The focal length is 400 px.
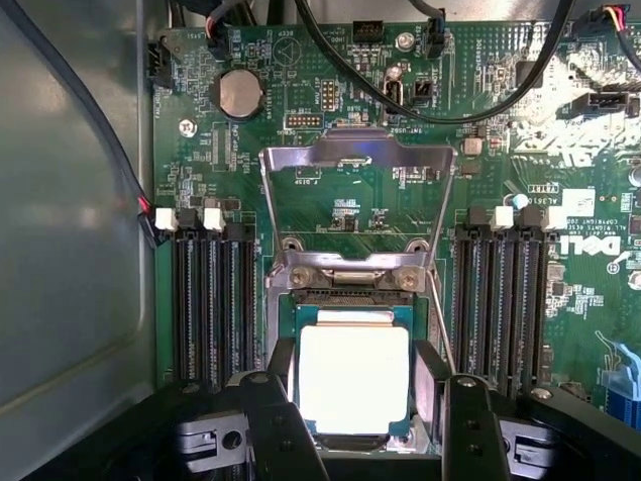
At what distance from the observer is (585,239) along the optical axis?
0.557ft

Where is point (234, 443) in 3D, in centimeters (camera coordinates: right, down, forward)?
(-2.2, 5.1, 9.9)

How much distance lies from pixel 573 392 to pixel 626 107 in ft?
0.403

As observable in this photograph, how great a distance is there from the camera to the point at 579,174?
169 mm

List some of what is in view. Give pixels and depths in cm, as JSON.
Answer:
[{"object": "coin cell battery", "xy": [241, 92], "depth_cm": 17.2}, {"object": "cpu", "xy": [352, 381], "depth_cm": 13.9}]

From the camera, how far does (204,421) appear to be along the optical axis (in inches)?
3.66

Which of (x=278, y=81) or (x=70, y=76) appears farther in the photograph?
(x=278, y=81)

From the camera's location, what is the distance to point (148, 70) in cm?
16.9

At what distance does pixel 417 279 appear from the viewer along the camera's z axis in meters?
0.167

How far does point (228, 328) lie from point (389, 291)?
7.4 cm

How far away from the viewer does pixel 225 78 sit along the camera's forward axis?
17.2cm

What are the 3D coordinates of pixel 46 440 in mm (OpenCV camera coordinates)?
(-86, 63, 123)

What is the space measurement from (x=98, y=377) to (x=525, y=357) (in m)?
0.175

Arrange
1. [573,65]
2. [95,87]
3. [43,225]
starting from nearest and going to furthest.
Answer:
[43,225]
[95,87]
[573,65]

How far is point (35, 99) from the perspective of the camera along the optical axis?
0.382ft

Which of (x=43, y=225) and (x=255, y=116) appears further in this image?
(x=255, y=116)

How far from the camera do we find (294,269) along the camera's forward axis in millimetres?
173

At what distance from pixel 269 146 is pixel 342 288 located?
0.233ft
